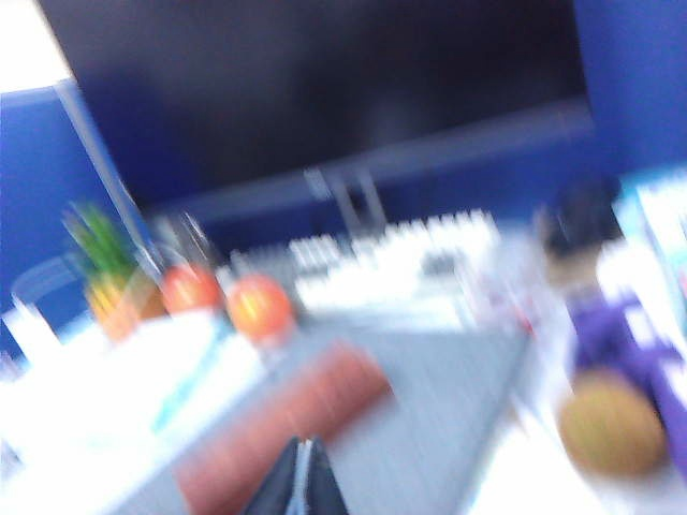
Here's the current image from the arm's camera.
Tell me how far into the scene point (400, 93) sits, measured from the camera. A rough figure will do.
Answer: 52 cm
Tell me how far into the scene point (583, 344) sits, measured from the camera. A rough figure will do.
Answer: 36 cm
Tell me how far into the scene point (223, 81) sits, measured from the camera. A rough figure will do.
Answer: 59 cm
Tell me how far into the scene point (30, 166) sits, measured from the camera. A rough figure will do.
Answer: 84 cm
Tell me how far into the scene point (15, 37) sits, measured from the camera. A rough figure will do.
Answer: 85 cm
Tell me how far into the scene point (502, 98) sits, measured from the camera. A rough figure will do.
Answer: 49 cm
